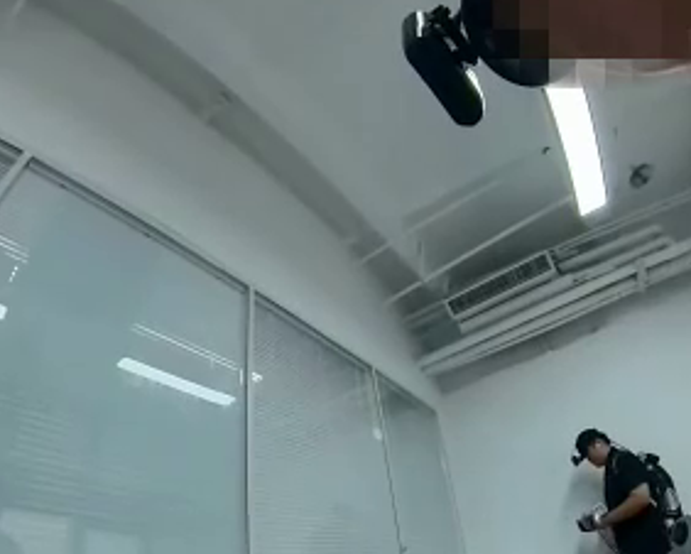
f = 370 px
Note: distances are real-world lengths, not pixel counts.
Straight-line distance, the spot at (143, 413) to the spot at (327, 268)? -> 182.3 centimeters
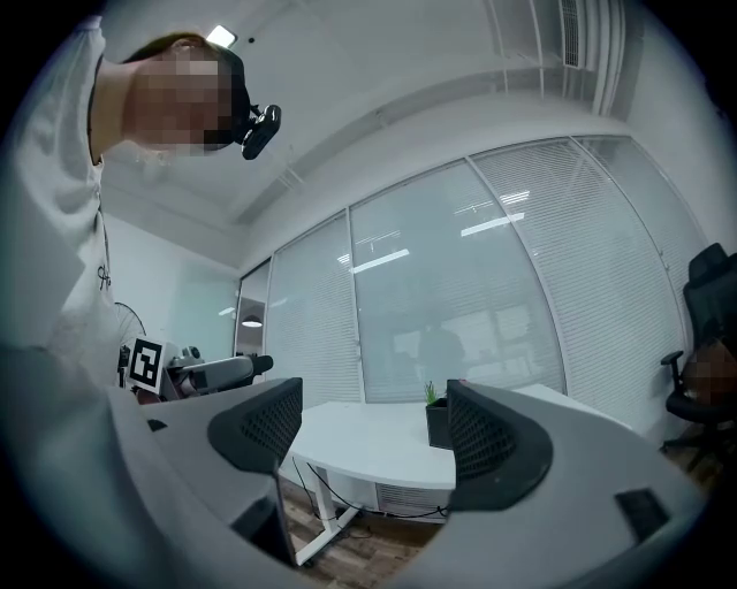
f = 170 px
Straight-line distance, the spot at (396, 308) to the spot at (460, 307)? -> 35.9 centimeters
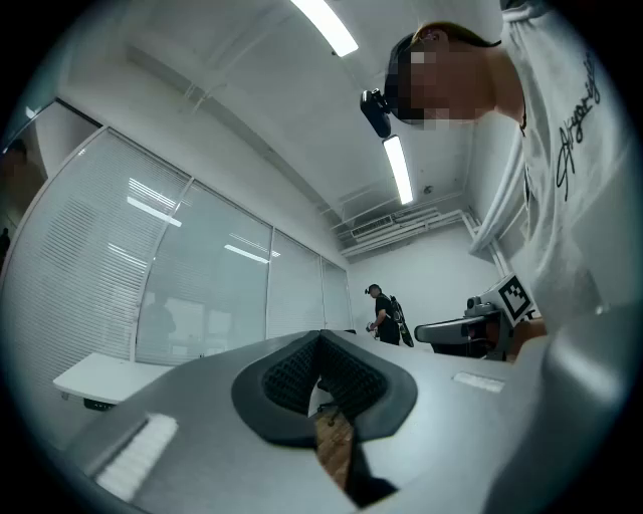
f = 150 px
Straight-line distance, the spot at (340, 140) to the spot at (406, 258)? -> 277.7 centimeters
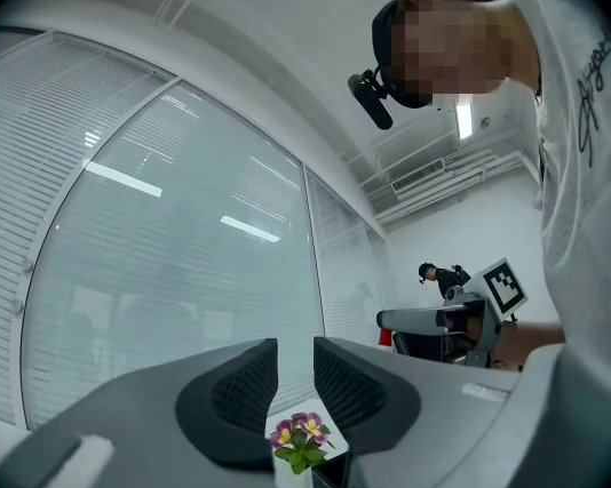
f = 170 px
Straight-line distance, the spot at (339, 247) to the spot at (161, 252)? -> 113.5 centimeters
